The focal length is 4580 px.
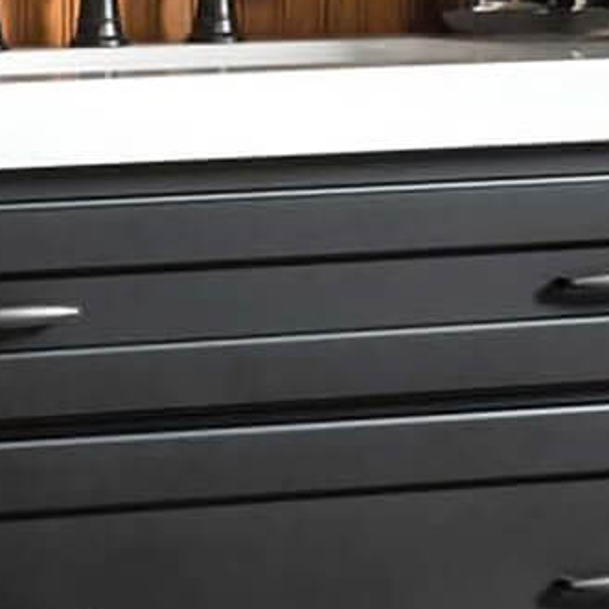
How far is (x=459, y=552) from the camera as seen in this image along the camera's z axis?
3.74m

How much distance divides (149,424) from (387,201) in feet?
0.87

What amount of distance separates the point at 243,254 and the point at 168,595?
0.28 meters

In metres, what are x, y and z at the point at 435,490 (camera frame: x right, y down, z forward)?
(0.11, 0.15, 3.72)

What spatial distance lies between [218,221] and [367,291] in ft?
0.49

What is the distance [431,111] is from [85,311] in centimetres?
33

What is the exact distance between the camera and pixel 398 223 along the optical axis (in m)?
3.67

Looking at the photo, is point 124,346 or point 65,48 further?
point 65,48

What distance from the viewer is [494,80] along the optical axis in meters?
3.69

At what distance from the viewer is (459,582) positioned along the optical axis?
147 inches

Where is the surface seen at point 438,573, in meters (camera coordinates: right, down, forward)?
(0.11, 0.22, 3.73)

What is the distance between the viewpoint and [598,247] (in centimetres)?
378

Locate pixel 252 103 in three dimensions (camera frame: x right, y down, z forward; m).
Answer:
(-0.04, -0.16, 3.59)

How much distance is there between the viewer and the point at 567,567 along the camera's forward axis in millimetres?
3790

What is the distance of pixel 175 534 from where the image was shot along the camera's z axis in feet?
11.9

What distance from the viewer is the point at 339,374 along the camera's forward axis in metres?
3.66

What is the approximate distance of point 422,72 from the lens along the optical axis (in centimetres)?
366

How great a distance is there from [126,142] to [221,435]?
0.26m

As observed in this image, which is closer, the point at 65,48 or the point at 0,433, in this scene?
the point at 0,433

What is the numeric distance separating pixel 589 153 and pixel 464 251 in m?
0.15
